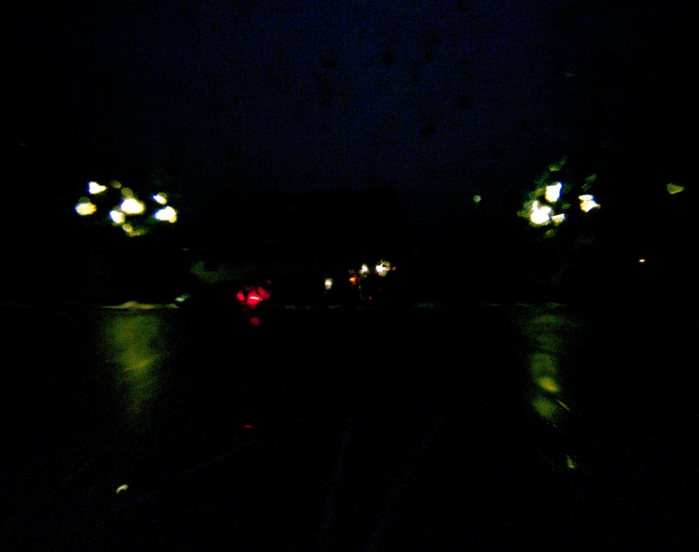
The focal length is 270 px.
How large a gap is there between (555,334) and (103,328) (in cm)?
1491

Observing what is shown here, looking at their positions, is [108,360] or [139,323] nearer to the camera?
[108,360]

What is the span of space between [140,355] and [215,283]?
1518 centimetres

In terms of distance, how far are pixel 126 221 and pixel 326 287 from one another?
17.1 meters

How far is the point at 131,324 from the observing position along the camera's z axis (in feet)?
32.5

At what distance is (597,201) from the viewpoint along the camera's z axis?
18.7 metres

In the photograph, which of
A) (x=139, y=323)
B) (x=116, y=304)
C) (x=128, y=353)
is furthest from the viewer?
(x=116, y=304)

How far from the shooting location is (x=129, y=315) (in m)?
12.7

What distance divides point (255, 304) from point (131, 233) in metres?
19.4

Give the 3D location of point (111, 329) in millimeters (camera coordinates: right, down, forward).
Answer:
(-7873, 1774, 8832)

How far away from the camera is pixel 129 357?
229 inches

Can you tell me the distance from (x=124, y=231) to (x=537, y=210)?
38987 mm

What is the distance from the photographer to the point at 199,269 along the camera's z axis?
794 inches

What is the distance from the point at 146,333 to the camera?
8228 mm

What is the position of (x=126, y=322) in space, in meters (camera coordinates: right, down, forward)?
(-8.68, 1.82, 10.43)

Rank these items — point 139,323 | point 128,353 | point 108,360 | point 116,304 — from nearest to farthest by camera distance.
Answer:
1. point 108,360
2. point 128,353
3. point 139,323
4. point 116,304

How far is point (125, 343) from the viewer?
703 cm

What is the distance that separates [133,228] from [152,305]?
10.2 meters

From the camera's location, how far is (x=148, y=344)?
688cm

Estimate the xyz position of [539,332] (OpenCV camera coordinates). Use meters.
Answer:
(6.22, 1.85, 8.68)

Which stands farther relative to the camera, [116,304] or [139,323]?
[116,304]

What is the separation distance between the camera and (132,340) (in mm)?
7270
